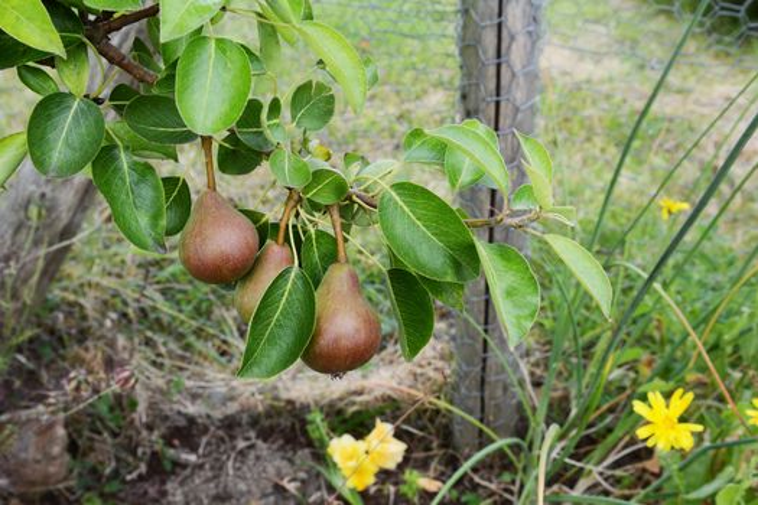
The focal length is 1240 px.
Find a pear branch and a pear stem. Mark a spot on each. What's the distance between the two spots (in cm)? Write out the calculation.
Pear branch: at (469, 222), depth ≈ 90.8 cm
Pear stem: at (338, 233), depth ≈ 88.0 cm
Offset across the image ≈ 9.6 cm
Depth offset = 90.8 − 88.0 = 2.8 cm
Total distance = √(offset across the image² + depth offset²) = √(9.6² + 2.8²) = 10.0 cm
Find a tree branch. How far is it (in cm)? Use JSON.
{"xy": [124, 62], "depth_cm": 91.3}
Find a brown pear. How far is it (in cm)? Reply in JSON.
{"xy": [342, 323], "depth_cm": 85.7}
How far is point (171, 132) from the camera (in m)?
0.914
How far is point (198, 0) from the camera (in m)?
0.763
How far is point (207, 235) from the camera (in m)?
0.869
